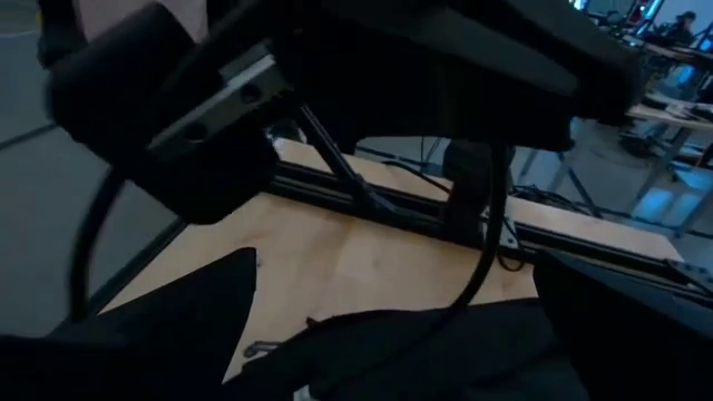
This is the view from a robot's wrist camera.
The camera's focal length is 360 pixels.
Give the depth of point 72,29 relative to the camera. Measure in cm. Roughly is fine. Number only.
49
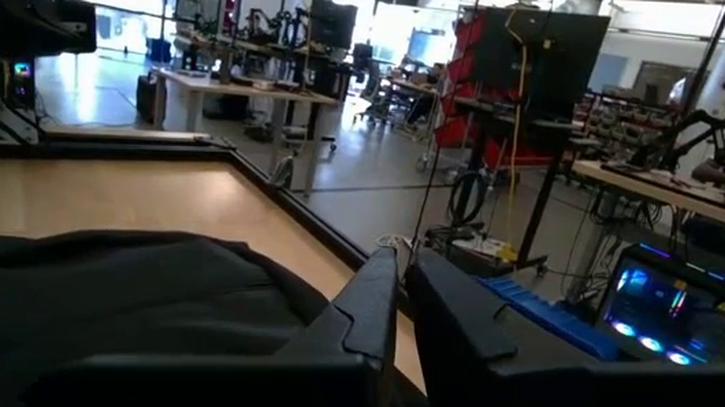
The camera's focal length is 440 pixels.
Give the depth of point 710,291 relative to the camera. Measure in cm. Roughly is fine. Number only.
198
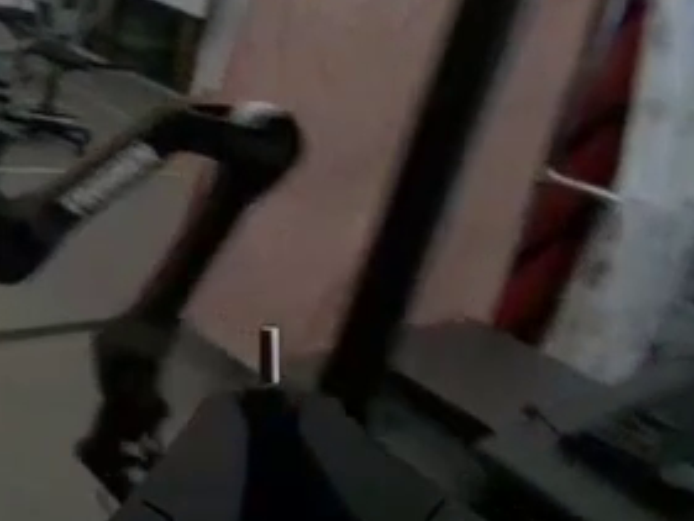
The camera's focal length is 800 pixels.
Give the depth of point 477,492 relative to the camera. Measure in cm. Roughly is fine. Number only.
96
